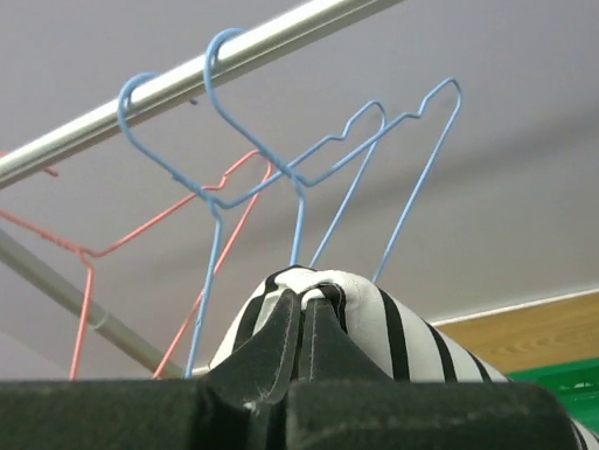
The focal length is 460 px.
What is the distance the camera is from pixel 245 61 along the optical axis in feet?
0.839

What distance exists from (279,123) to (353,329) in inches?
15.61

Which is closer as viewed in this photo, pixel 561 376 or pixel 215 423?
pixel 215 423

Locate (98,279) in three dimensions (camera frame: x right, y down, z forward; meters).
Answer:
(-0.316, 0.087, 0.737)

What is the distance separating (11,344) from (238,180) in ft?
2.020

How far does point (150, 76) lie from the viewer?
0.909 feet

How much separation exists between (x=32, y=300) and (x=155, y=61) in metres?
0.538

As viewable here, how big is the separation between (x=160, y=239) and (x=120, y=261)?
0.295 ft

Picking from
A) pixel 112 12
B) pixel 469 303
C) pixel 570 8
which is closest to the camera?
pixel 570 8

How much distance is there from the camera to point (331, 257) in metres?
0.645

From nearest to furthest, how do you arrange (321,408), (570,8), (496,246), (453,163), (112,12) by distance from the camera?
1. (321,408)
2. (570,8)
3. (112,12)
4. (453,163)
5. (496,246)

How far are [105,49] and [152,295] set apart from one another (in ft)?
1.340

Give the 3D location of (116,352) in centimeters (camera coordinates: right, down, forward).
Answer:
(-35.3, 24.6, 89.4)

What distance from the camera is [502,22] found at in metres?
0.406

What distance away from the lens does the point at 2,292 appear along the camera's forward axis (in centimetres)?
78.4

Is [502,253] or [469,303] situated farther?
[469,303]

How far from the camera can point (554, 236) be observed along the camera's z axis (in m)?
0.569

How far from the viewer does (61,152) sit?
306 mm

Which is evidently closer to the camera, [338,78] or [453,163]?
[338,78]

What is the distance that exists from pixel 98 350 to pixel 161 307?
0.728 feet

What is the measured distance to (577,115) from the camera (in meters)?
0.455

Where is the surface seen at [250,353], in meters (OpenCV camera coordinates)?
(-0.010, 0.026, 0.092)

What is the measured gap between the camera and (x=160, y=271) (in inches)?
27.84
